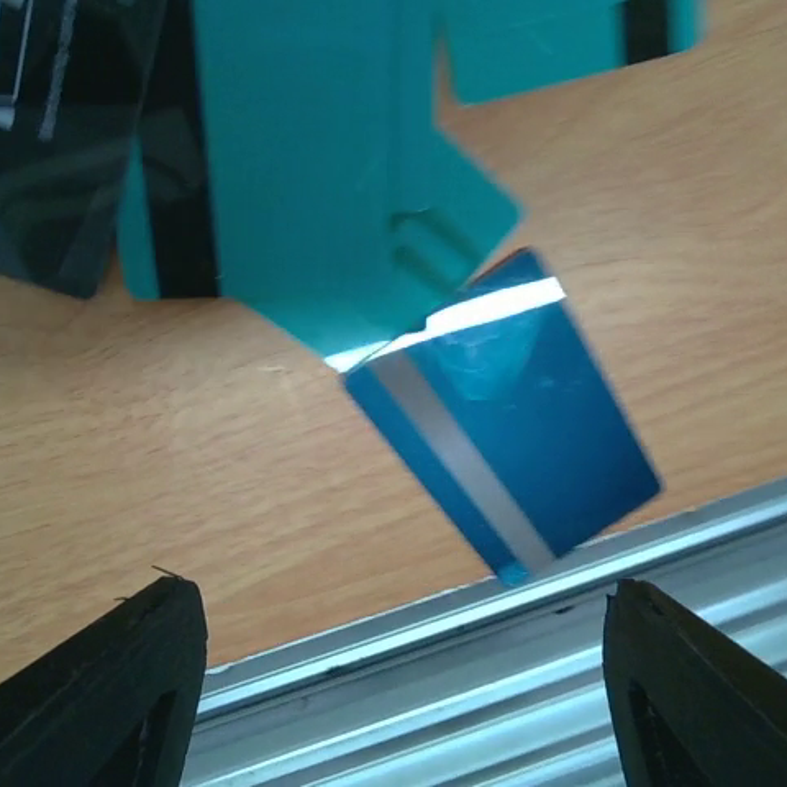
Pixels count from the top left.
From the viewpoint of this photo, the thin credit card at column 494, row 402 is sixteen centimetres away.
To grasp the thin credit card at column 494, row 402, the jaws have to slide right.
